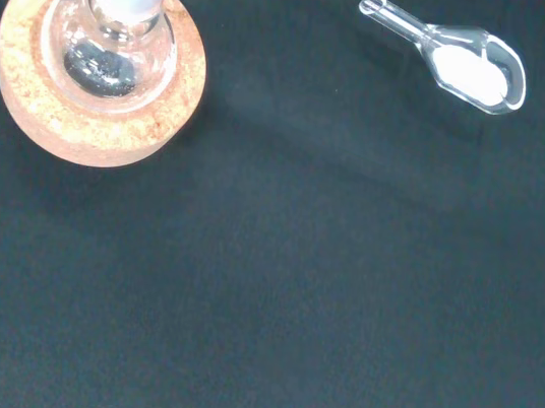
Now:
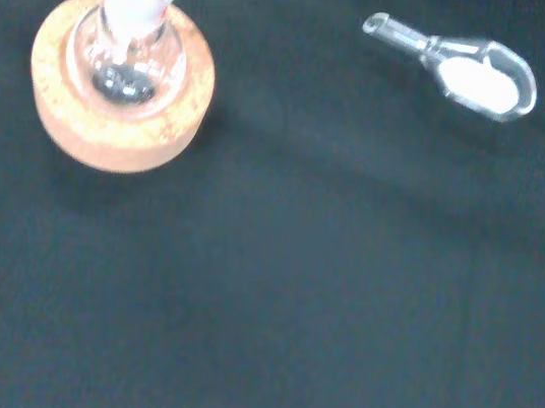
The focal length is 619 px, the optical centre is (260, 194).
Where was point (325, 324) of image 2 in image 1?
[312, 329]
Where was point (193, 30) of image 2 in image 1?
[183, 13]
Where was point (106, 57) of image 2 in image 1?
[88, 45]
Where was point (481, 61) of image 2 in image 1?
[477, 52]
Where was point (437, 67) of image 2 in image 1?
[432, 54]
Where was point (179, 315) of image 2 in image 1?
[162, 324]
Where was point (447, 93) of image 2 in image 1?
[440, 83]
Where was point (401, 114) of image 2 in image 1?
[392, 103]
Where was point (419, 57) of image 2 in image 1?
[414, 43]
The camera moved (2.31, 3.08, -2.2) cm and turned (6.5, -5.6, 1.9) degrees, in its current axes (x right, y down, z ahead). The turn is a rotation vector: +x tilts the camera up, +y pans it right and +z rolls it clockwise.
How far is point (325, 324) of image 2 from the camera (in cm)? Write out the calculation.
Match in image 1: (312, 329)
Lens distortion: small
Corrected for the turn = (312, 329) rotated by (-6.5, 5.6, -1.9) degrees = (382, 404)
Parallax in y = 404 - 324 = 80 px
Pixels from centre = 404 - 194 = 210 px
Depth = (focal length * move down - pixels from centre * move ahead) / parallax = (619 * 3.08 - 210 * (-2.2)) / 80 = (1906.52 - (-462)) / 80 = 2368.52 / 80 = 29.6 cm
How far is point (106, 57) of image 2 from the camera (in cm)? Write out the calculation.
Match in image 1: (88, 45)
Lens distortion: small
Corrected for the turn = (88, 45) rotated by (-6.5, 5.6, -1.9) degrees = (151, 125)
Parallax in y = 125 - 57 = 68 px
Pixels from centre = 125 - 194 = -69 px
Depth = (focal length * move down - pixels from centre * move ahead) / parallax = (619 * 3.08 - (-69) * (-2.2)) / 68 = (1906.52 - 151.8) / 68 = 1754.72 / 68 = 25.8 cm
